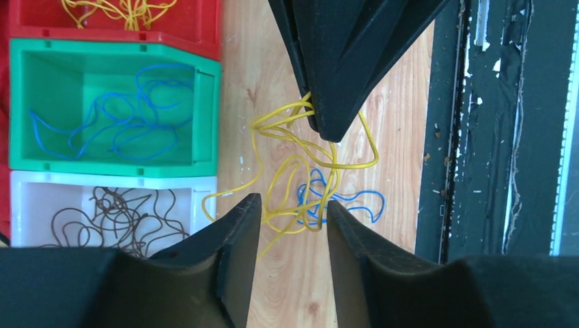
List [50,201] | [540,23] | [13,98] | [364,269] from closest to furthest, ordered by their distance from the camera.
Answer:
[364,269], [13,98], [50,201], [540,23]

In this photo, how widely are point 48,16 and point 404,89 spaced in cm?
37.9

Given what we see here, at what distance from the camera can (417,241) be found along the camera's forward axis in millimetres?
353

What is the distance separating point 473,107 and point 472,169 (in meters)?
0.072

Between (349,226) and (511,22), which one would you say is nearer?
(349,226)

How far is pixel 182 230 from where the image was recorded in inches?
13.66

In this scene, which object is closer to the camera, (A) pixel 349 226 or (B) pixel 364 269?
(B) pixel 364 269

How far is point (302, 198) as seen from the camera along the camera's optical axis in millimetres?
347

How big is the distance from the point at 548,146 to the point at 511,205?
7.9cm

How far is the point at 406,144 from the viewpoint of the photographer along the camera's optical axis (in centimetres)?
34.2

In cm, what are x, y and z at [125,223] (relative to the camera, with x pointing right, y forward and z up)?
(-20.2, 34.9, -6.7)

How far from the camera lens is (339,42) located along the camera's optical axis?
0.348 ft

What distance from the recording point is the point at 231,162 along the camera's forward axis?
0.348 meters

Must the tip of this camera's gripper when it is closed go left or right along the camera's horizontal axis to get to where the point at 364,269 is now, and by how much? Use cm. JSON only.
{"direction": "right", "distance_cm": 1.7}

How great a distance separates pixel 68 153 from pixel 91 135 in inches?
1.35

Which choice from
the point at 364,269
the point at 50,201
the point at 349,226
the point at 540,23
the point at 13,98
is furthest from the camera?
the point at 540,23

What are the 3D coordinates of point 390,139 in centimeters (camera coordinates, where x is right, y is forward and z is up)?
(11.1, 34.2, 3.2)

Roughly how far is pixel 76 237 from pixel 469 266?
1.387 feet

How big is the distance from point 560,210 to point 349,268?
39.1 centimetres

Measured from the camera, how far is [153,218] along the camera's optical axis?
0.348 m

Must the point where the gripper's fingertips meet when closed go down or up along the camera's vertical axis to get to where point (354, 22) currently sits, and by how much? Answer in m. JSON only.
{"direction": "up", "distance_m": 0.070}

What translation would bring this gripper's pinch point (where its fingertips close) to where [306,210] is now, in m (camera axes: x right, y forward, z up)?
(0.014, 0.197, -0.033)

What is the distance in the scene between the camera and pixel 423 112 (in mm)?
339

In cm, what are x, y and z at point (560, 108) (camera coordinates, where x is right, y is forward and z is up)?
(30.4, 33.2, 6.6)

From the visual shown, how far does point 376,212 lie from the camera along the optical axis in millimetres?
348

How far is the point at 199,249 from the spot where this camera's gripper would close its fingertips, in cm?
7.3

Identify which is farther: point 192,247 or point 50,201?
point 50,201
